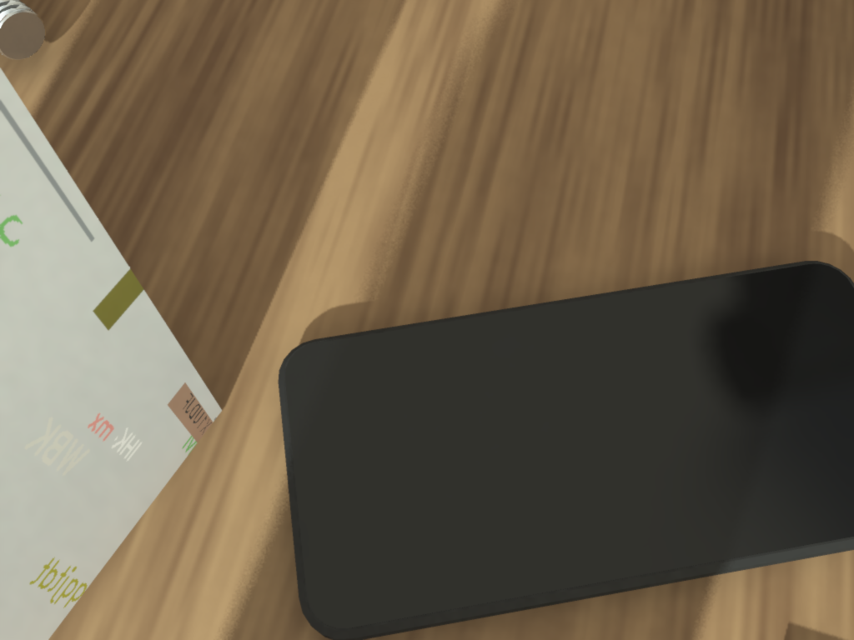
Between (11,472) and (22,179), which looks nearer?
(22,179)

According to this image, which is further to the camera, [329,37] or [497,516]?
[329,37]

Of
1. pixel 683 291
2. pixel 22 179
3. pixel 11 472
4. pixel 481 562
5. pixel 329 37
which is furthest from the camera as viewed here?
pixel 329 37

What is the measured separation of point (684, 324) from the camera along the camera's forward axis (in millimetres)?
213

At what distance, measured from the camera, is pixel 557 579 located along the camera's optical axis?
0.185 meters

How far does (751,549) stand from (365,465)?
0.090m

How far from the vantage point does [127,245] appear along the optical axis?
0.237m

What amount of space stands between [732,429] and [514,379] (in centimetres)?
5.3

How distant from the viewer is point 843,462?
0.196m

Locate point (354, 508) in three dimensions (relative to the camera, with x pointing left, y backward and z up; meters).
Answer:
(0.017, -0.193, -0.044)

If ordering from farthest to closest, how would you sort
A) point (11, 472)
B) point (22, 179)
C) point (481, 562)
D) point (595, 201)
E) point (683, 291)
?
point (595, 201)
point (683, 291)
point (481, 562)
point (11, 472)
point (22, 179)

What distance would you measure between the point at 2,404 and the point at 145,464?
57 millimetres

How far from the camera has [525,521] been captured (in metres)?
0.191

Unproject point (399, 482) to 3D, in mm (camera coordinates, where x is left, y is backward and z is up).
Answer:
(7, -196, -38)

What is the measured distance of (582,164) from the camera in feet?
0.812

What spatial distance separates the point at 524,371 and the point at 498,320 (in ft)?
0.051

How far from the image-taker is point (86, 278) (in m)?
0.141

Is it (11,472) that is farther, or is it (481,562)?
(481,562)

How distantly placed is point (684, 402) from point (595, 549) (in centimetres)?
4.3

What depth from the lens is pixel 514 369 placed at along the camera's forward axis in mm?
208

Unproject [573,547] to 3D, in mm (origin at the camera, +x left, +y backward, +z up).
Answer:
(-33, -188, -51)

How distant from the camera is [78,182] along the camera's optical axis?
0.248 m

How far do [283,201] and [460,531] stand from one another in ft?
0.362
